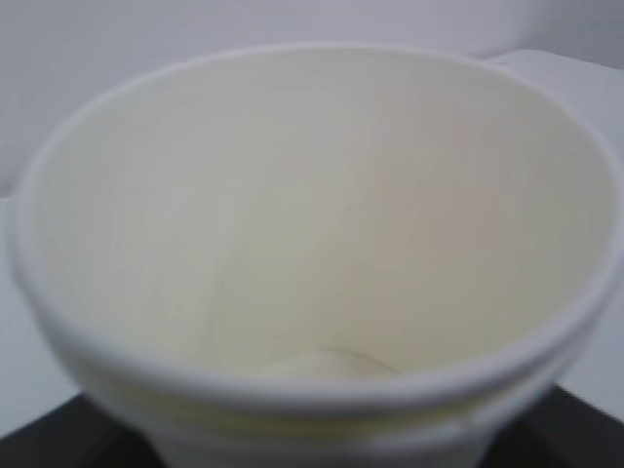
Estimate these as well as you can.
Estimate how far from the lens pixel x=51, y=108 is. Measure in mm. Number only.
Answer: 347
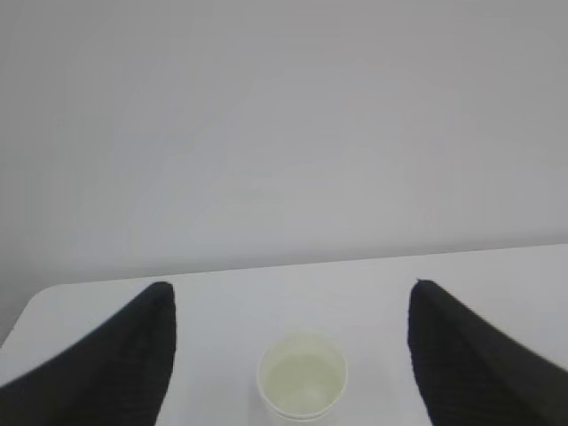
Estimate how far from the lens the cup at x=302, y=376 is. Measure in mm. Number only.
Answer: 403
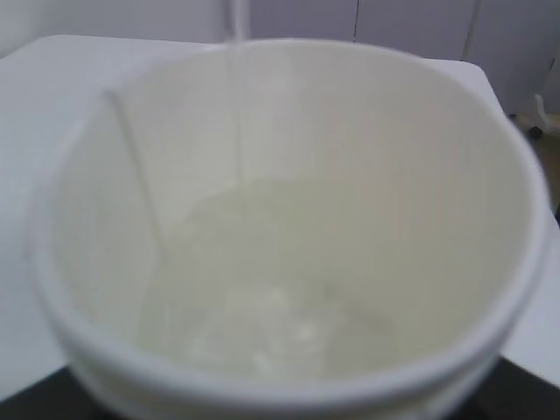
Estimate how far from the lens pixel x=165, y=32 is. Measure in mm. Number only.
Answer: 719
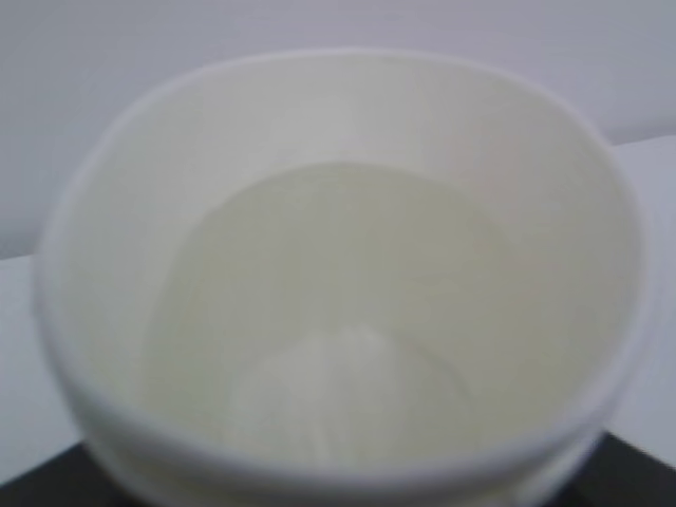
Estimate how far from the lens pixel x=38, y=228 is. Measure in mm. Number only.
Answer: 315
